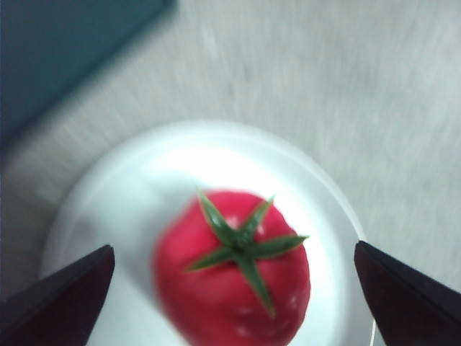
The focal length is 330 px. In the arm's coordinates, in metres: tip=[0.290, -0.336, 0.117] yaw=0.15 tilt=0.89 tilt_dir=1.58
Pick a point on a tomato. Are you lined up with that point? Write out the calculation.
Tomato: at (233, 285)
Going straight down, the gripper lands at: (227, 270)
Offset right in the image ~ 0.003 m
Offset up in the image ~ -0.007 m
Image right, in the arm's axes = (cos(yaw), sin(yaw)) = (cos(0.15), sin(0.15)) = (0.989, 0.149)
Image up, in the arm's axes = (-sin(yaw), cos(yaw)) = (-0.149, 0.989)
Move = offset right * image right + offset up * image up = 0.003 * (0.989, 0.149) + (-0.007) * (-0.149, 0.989) = (0.004, -0.006) m
Goal = tip + move = (0.290, -0.336) + (0.004, -0.006) = (0.294, -0.342) m
Distance to move = sqrt(0.004**2 + (-0.006)**2) = 0.007 m
Lined up (within 0.02 m)? 0.007 < 0.02, so yes
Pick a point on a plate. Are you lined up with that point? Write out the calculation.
Plate: at (137, 187)
Going straight down, the gripper lands at: (227, 270)
Offset right in the image ~ -0.051 m
Offset up in the image ~ 0.062 m
Image right, in the arm's axes = (cos(yaw), sin(yaw)) = (cos(0.15), sin(0.15)) = (0.989, 0.149)
Image up, in the arm's axes = (-sin(yaw), cos(yaw)) = (-0.149, 0.989)
Move = offset right * image right + offset up * image up = -0.051 * (0.989, 0.149) + 0.062 * (-0.149, 0.989) = (-0.060, 0.054) m
Goal = tip + move = (0.290, -0.336) + (-0.060, 0.054) = (0.230, -0.282) m
Distance to move = sqrt((-0.060)**2 + 0.054**2) = 0.081 m
Lined up (within 0.02 m)? 0.081 >= 0.02, so no
